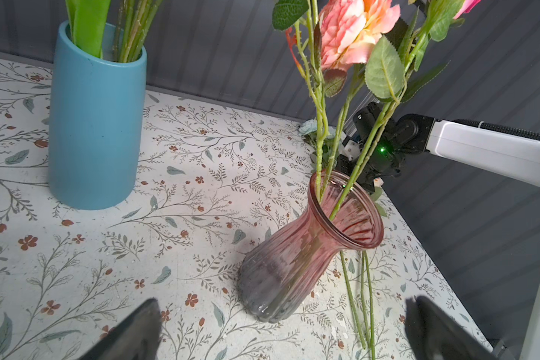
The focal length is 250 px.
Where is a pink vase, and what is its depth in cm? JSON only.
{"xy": [283, 267], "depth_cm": 31.1}
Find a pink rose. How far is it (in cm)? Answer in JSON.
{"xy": [358, 15], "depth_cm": 20.2}
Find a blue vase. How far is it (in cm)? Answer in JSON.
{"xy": [98, 88], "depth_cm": 23.9}
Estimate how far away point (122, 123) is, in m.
0.277
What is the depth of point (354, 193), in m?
0.315
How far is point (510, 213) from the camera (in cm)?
62.4
